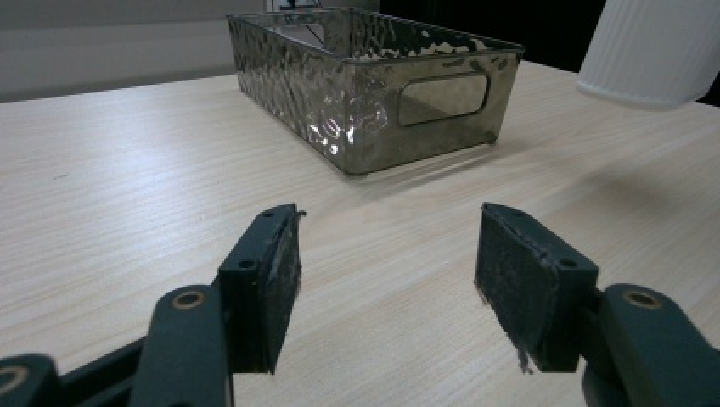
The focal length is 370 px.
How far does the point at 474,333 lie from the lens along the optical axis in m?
0.166

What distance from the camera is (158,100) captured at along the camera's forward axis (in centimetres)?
42.7

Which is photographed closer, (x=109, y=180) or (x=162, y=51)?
(x=109, y=180)

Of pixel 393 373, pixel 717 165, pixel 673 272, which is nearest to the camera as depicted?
pixel 393 373

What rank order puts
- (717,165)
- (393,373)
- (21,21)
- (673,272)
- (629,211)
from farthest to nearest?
(21,21) → (717,165) → (629,211) → (673,272) → (393,373)

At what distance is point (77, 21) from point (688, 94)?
1543mm

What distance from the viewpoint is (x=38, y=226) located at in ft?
0.723

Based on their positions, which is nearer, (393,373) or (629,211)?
(393,373)

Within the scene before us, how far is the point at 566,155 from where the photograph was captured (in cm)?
33.8

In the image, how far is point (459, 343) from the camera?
0.161 m

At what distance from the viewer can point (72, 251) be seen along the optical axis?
0.662 ft

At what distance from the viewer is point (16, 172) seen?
0.903 feet

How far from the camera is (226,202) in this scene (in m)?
0.249

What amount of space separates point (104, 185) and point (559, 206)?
12.87 inches

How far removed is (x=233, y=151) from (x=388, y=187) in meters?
0.141

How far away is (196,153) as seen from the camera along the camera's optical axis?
0.314 metres

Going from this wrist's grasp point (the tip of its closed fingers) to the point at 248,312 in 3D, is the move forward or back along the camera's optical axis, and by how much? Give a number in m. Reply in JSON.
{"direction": "back", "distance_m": 0.048}

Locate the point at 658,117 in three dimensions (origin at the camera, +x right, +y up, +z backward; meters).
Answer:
(0.360, 0.104, -0.442)

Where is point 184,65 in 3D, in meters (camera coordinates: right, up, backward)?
(-0.677, 0.534, -1.410)

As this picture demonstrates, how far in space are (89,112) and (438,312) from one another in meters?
0.416

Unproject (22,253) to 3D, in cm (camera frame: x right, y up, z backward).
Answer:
(-18.4, -2.7, -20.0)

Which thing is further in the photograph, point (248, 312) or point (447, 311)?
point (447, 311)

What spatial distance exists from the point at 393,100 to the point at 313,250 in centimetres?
13.2

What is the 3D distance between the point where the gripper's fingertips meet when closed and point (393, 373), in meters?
0.069

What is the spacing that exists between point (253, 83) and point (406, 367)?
0.351m

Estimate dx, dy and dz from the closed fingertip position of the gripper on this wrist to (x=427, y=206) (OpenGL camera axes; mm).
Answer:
(37, 6, -142)

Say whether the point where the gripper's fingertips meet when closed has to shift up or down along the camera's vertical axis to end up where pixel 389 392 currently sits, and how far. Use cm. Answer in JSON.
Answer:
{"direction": "down", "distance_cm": 6.5}
